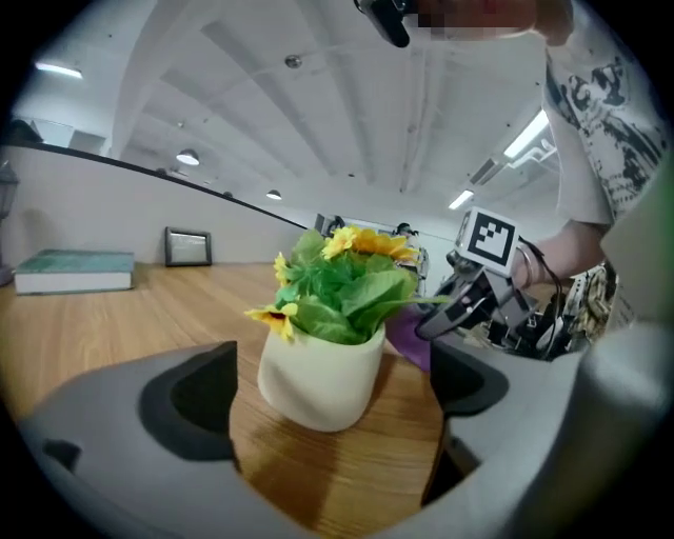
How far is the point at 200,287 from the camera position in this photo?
0.276 meters

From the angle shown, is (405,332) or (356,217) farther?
(356,217)

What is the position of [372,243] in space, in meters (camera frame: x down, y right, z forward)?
(-0.021, 0.031, 0.138)

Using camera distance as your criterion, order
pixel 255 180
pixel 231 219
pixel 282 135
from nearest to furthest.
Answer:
1. pixel 231 219
2. pixel 282 135
3. pixel 255 180

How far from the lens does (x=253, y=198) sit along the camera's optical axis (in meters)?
5.568

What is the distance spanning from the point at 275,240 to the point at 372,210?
525.7 centimetres

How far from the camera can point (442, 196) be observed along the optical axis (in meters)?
4.357

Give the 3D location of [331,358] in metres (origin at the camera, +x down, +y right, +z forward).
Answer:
(0.059, -0.004, 0.093)

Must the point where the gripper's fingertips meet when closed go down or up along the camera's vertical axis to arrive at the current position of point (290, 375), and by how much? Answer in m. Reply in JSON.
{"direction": "down", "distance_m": 0.022}

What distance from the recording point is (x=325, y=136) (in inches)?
127.95

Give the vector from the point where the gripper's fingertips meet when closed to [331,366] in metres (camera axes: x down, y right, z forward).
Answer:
(0.012, -0.012, -0.017)

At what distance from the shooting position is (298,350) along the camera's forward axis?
96 mm

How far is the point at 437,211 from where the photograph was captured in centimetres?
483.7

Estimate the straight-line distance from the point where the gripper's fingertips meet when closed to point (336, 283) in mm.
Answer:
47

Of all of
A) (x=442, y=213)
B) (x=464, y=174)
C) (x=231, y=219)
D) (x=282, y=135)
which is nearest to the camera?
(x=231, y=219)

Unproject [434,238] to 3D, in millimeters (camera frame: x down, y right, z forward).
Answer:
(-989, 3350, 4946)

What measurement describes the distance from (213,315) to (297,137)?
4.725 metres

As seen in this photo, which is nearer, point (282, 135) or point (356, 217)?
point (282, 135)

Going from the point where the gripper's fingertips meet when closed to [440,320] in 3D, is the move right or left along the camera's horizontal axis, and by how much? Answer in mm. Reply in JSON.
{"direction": "right", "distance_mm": 125}

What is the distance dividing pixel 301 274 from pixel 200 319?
0.190 metres

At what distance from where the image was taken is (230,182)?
4993mm

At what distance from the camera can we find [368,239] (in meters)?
0.136

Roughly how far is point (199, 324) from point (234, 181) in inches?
277.59

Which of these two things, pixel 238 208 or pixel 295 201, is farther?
pixel 295 201

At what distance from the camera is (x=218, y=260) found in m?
0.514

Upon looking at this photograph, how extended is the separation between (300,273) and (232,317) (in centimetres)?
17.8

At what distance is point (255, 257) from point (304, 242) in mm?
661
